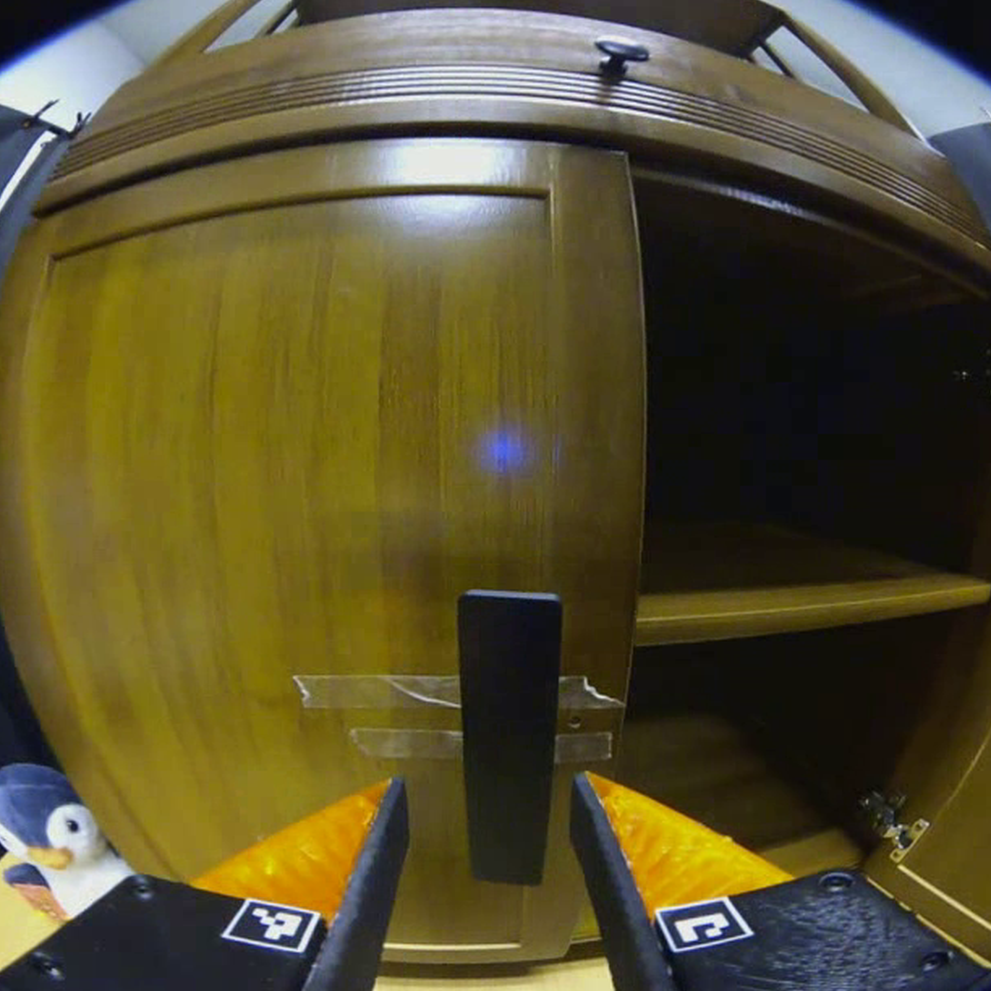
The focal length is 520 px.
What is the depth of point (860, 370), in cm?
31.5
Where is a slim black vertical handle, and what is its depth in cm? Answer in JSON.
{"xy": [510, 625], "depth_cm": 14.5}
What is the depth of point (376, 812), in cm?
11.9
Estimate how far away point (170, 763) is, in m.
0.19
